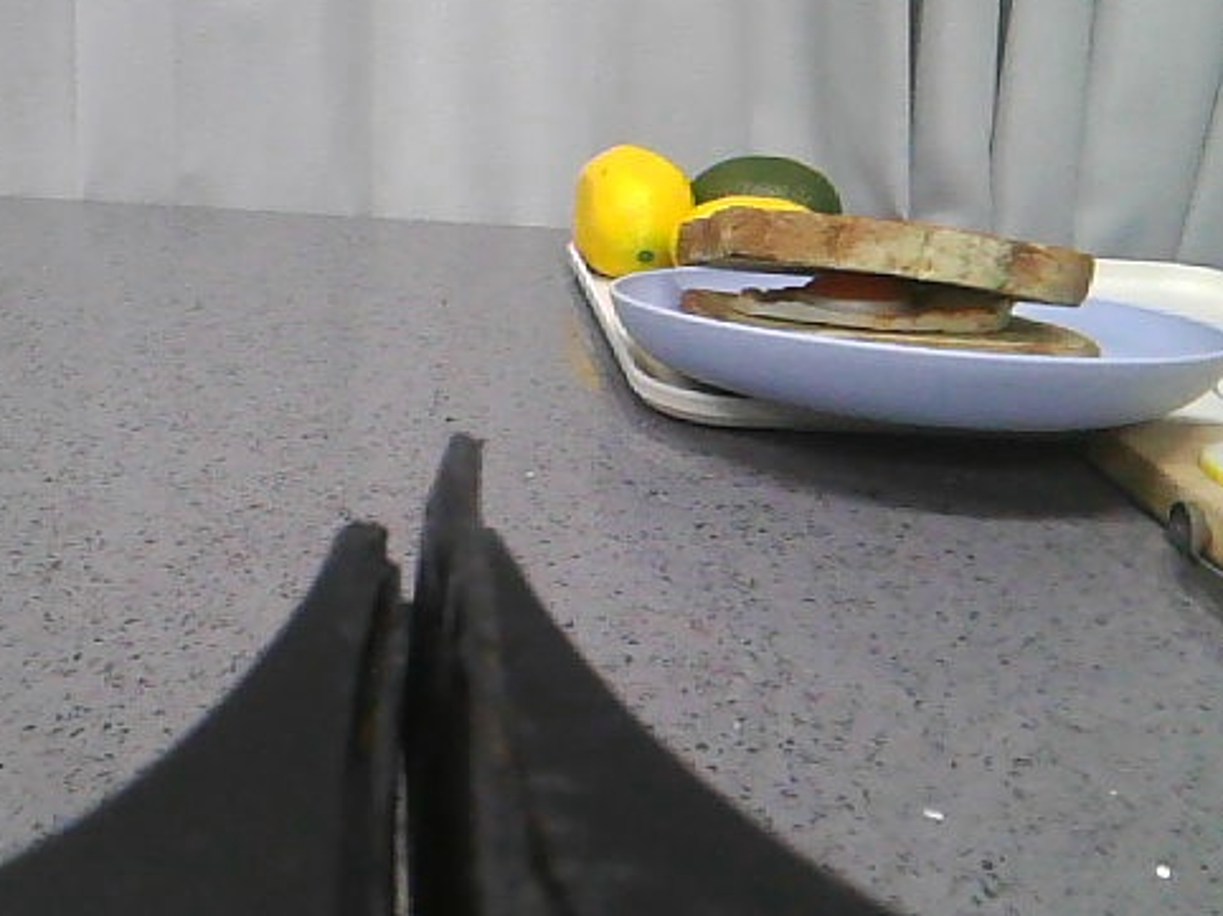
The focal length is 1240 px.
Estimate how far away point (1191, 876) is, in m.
0.25
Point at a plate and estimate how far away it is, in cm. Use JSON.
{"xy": [1158, 361], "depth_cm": 38.4}
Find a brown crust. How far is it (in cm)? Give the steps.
Location: (752, 237)
Edge pixels: (680, 229), (1091, 274)
Size in the image = √((1091 − 680)² + (274 − 229)²) = 413 px
Real size ≈ 15.1 cm
Distance = focal length × real size / size in the image = 1240 × 15.1 / 413 = 45.3 cm
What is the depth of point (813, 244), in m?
0.44
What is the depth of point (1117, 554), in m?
0.39
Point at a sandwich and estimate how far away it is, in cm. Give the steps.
Location: (889, 280)
Edge pixels: (677, 258), (1083, 301)
Size in the image = √((1083 − 677)² + (301 − 258)²) = 408 px
Real size ≈ 15.0 cm
Distance = focal length × real size / size in the image = 1240 × 15.0 / 408 = 45.6 cm
